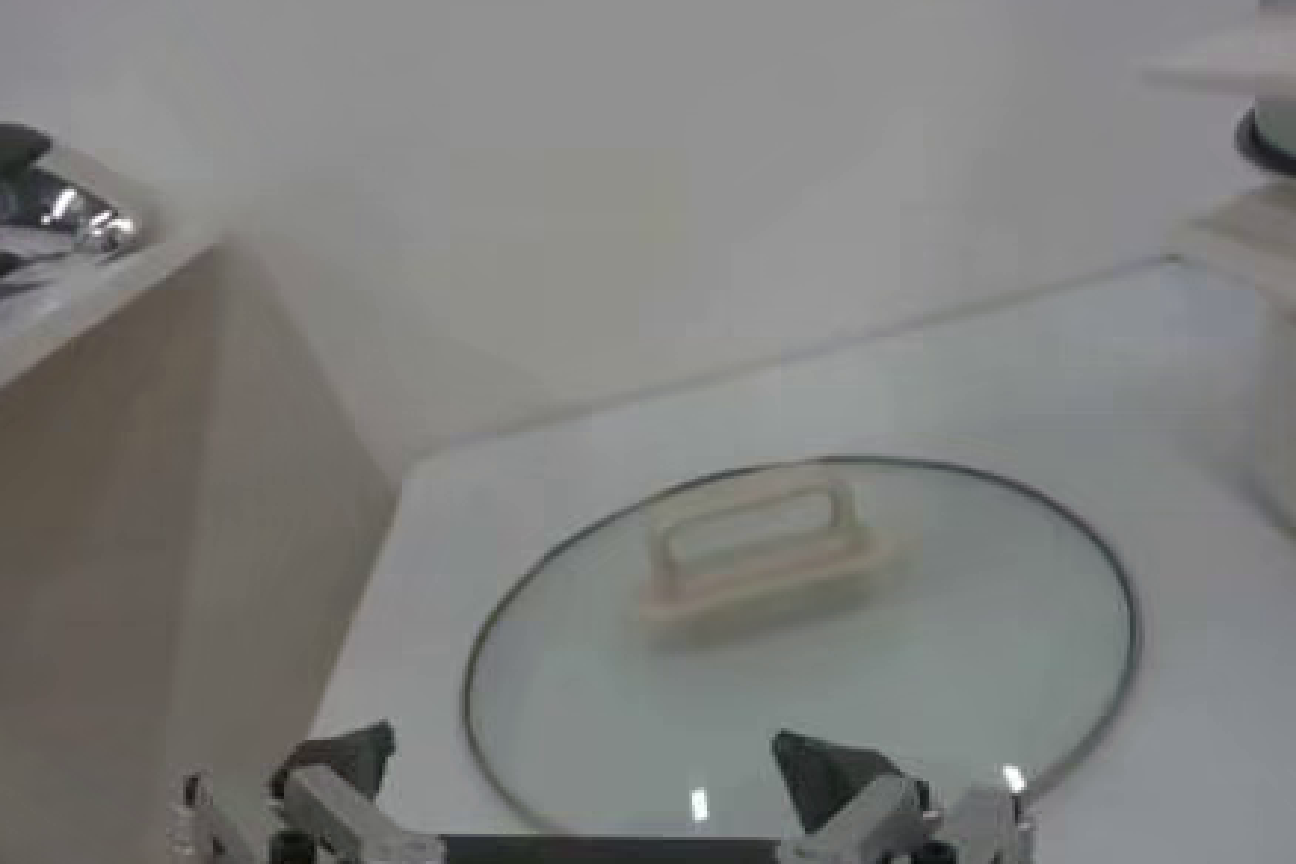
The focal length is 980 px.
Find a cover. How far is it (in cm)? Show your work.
Position in the image: (812, 640)
Endpoints: (459, 710), (1127, 580)
Span in the image = sqrt((1127 - 459)^2 + (710 - 580)^2) = 681 px
Real span: about 28.7 cm
Depth = focal length * real span / span in the image = 980 * 28.7 / 681 = 41.3 cm
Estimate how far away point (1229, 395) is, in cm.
48.2
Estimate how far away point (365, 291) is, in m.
0.693
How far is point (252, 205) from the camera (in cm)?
66.9
